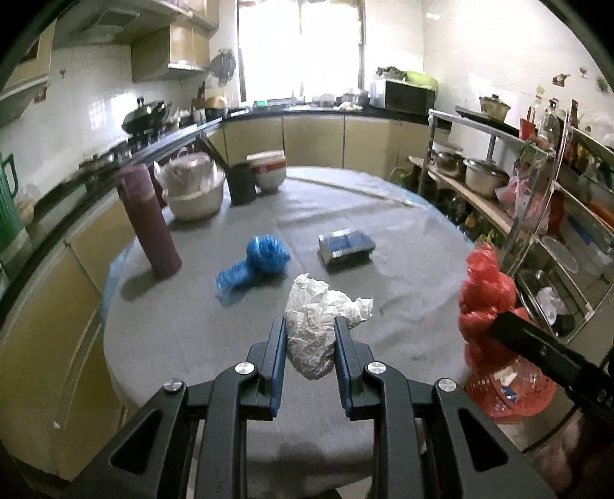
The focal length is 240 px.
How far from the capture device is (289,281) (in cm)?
39.8

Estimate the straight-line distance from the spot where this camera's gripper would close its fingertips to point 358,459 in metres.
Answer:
0.198

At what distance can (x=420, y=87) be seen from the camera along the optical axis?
1.299m

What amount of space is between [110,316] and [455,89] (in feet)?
7.069

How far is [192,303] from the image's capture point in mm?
360

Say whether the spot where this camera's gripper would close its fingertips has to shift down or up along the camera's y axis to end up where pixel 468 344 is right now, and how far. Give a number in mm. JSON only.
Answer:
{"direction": "down", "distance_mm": 19}

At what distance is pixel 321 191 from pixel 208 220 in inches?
12.94

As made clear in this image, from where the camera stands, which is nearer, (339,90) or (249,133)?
(249,133)

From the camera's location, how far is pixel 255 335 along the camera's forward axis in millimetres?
318

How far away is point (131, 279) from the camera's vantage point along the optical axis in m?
0.400

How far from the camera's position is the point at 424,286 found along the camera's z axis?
379 millimetres

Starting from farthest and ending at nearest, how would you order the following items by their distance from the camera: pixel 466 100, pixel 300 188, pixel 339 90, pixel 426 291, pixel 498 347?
pixel 339 90, pixel 466 100, pixel 300 188, pixel 426 291, pixel 498 347

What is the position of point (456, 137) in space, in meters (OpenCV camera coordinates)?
(1.102, -0.929, 1.297)

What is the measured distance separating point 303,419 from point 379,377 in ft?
0.692

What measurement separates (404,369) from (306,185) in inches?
23.27

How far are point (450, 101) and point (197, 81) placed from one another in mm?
2113

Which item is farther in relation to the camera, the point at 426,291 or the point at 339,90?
the point at 339,90

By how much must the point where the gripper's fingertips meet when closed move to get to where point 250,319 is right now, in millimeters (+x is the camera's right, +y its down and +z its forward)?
(-83, 50, 208)

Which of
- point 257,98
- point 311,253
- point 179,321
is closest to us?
point 179,321

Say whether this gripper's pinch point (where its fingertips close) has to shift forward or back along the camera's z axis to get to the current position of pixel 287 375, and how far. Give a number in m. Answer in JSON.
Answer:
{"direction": "forward", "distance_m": 0.142}

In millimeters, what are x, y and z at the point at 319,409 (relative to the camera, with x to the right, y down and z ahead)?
(15, 171, 237)

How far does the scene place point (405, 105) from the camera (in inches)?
55.72

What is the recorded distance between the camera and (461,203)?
1010mm

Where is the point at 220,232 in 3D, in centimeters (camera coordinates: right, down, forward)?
(-20.1, -7.2, 52.0)

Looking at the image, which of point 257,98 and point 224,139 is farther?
point 257,98

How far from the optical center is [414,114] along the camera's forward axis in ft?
4.777

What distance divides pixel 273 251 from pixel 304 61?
2.134 m
